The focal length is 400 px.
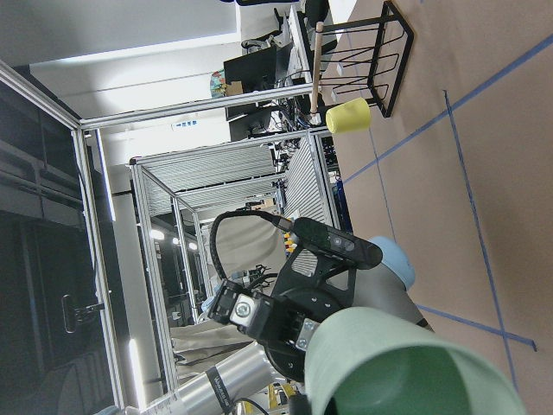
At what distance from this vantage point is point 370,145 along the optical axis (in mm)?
1153

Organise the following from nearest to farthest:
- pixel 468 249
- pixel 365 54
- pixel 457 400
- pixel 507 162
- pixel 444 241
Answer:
1. pixel 457 400
2. pixel 507 162
3. pixel 468 249
4. pixel 444 241
5. pixel 365 54

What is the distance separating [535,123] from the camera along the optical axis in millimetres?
525

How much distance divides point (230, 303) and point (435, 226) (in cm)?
66.8

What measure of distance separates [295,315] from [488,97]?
0.490 m

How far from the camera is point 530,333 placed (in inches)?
24.41

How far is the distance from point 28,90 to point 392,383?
49.57 inches

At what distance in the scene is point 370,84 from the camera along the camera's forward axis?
1.035 m

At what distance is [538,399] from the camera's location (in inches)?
24.83

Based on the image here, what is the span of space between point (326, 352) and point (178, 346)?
1864 millimetres

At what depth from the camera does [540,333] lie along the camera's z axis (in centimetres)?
59.8

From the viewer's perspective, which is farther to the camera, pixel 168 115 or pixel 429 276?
pixel 168 115

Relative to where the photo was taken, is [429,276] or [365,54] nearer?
[429,276]

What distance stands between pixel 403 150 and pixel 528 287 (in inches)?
17.05

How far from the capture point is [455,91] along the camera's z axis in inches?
27.07

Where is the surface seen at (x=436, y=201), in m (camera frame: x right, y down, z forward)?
(0.332, -0.009, 0.833)

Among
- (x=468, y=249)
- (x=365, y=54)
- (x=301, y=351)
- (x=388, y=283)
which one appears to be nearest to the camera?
(x=301, y=351)

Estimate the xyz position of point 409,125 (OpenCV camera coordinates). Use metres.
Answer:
(0.292, -0.178, 0.882)

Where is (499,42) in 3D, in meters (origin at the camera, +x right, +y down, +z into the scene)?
(0.312, -0.230, 0.559)

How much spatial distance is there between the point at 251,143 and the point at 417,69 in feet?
5.229

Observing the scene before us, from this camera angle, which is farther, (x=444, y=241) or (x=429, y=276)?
(x=429, y=276)

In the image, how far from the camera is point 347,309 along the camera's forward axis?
26.3 centimetres

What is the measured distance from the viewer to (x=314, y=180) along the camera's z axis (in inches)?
88.33
